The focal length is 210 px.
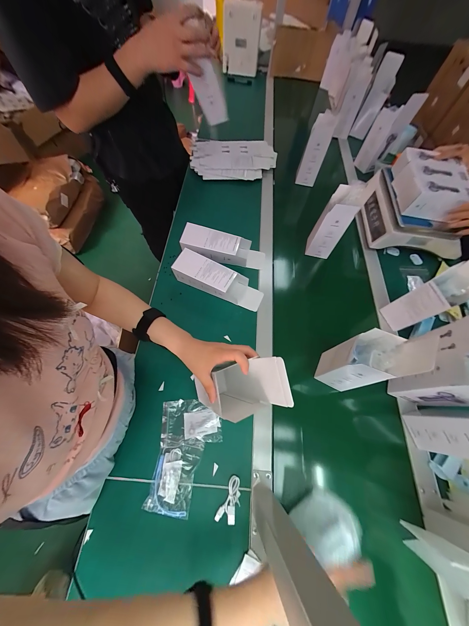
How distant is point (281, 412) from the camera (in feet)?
2.667

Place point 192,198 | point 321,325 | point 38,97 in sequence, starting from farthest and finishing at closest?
point 321,325 → point 192,198 → point 38,97

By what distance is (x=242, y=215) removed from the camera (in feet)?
2.660

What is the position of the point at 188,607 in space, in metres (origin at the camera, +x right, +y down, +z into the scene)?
(-0.056, 0.359, 0.260)

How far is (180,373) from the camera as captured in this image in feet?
1.660

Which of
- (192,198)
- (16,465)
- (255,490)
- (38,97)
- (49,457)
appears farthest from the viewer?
(192,198)

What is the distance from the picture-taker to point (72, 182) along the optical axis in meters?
1.431

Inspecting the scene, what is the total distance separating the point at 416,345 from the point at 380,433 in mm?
540

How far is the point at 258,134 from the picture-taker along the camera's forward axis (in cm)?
86.9

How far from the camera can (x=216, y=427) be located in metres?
0.460

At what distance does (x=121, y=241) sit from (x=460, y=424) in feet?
7.185

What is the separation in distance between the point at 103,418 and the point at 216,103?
0.817 metres

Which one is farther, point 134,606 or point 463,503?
point 463,503

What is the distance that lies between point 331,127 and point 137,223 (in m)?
1.603

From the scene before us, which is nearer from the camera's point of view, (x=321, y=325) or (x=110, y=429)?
(x=110, y=429)

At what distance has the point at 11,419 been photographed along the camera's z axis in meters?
0.163

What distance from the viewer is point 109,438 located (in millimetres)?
373

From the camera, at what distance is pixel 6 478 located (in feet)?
0.524

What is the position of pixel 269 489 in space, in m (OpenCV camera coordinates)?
(0.070, 0.350, 0.422)

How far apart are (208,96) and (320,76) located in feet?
3.256

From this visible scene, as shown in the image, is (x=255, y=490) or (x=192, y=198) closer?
(x=255, y=490)

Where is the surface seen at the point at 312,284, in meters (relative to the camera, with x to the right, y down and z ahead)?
(0.368, -0.136, 1.008)

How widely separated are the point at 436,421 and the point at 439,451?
0.058 metres
